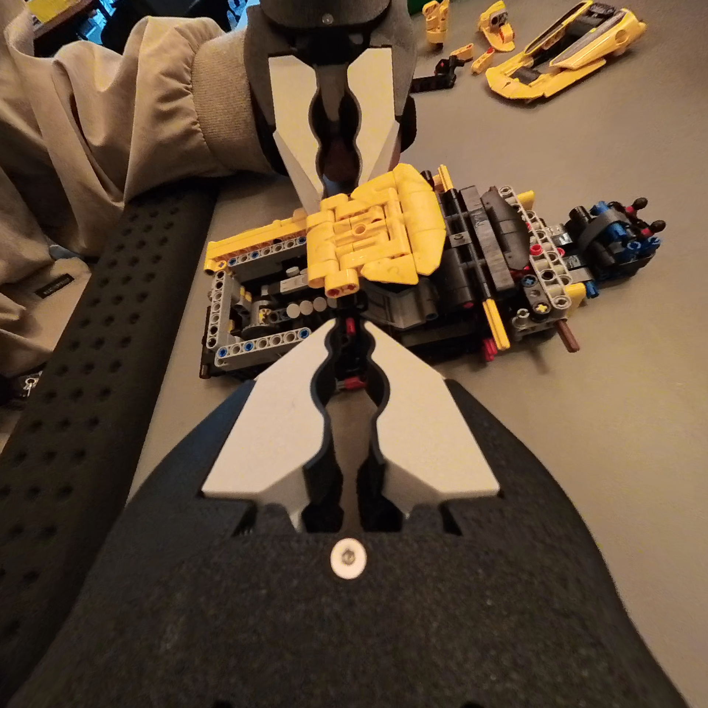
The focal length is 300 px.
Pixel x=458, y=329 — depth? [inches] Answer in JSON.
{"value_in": 5.9}
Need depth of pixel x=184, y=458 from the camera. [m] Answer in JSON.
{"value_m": 0.071}
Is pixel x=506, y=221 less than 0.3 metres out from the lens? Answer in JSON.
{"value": true}
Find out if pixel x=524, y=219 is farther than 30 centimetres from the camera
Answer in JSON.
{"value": false}
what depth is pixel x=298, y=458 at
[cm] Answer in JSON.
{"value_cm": 7.1}
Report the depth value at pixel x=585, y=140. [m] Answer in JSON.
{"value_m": 0.204}
